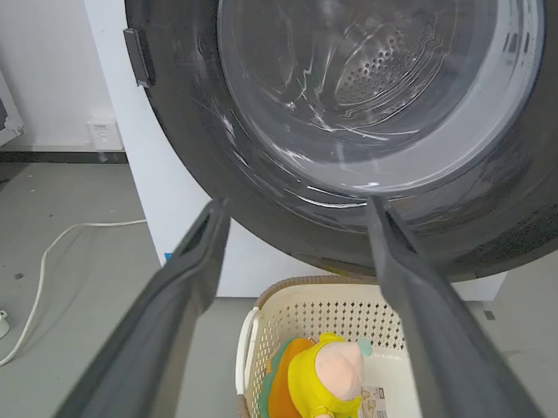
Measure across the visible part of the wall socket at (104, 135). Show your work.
Actual size ≈ 10.7 cm
Endpoints: (100, 118), (109, 150)
Size in pixels = √((109 − 100)² + (150 − 118)²) = 33 px
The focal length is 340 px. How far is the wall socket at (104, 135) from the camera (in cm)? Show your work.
Depth = focal length × actual size ÷ size in pixels = 340 × 10.7 ÷ 33 = 110.2 cm
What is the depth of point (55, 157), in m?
1.144
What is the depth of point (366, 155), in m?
0.483
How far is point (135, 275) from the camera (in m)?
0.735
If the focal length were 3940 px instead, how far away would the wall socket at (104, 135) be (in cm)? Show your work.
Depth = focal length × actual size ÷ size in pixels = 3940 × 10.7 ÷ 33 = 1277.5 cm
